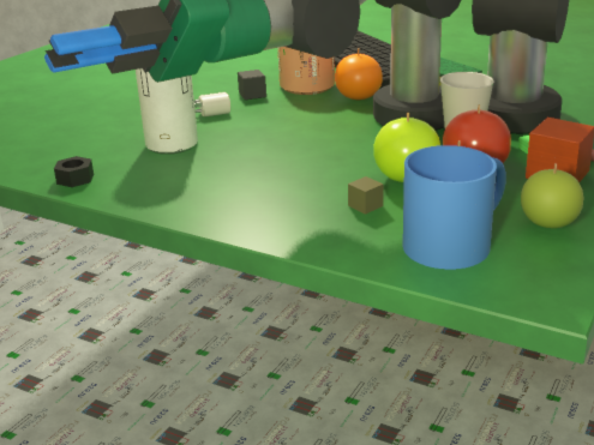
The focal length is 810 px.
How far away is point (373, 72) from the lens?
1156mm

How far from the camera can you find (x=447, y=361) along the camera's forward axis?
2.12 m

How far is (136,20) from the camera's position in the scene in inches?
29.35

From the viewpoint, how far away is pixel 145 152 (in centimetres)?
104.5

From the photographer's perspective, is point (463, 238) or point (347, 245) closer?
point (463, 238)

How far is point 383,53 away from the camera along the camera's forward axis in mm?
1337

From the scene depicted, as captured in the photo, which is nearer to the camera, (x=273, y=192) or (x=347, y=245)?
(x=347, y=245)

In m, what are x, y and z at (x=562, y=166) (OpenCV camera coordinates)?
(0.302, -0.064, 0.902)

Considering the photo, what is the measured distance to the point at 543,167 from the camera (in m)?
0.92

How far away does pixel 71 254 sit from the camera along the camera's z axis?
2.71m

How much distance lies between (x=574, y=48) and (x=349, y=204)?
722 millimetres

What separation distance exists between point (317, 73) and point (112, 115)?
0.30 m

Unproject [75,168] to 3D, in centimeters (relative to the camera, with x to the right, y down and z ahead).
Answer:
(-25.3, -6.2, 96.0)

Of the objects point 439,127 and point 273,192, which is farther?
point 439,127

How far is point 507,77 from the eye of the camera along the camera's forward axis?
1050mm

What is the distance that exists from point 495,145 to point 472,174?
121 millimetres

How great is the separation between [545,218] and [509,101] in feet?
1.00
